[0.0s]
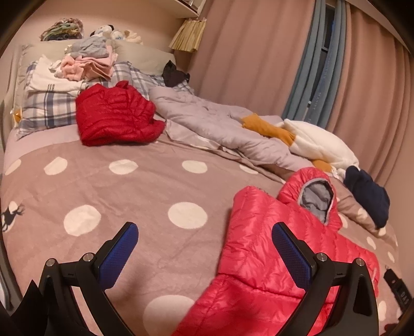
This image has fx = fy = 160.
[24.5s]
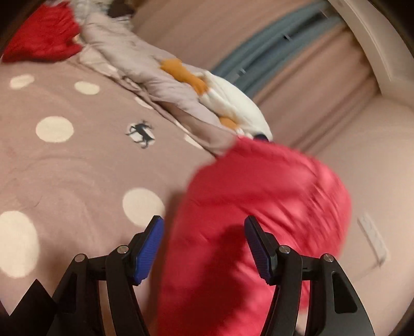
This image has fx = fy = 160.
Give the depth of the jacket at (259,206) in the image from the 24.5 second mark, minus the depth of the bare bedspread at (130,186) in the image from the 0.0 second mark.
-145 mm

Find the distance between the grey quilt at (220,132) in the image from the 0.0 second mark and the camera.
roughly 610 mm

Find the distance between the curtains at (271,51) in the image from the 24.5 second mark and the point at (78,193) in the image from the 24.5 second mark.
roughly 1442 mm

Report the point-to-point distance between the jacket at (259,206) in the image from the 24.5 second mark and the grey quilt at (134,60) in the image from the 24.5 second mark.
roughly 648 mm

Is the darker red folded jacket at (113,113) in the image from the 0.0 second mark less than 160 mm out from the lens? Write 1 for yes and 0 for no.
0

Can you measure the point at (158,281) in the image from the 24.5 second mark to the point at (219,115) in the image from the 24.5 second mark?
roughly 645 mm

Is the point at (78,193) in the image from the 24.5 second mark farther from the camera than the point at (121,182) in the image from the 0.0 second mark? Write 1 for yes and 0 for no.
0

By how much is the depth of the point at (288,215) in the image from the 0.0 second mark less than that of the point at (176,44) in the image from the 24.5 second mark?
699 mm

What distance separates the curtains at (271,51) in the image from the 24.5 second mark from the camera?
roughly 901 mm

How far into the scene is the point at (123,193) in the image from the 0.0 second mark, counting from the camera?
roughly 257 mm

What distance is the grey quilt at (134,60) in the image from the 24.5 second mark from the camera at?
roughly 438 mm

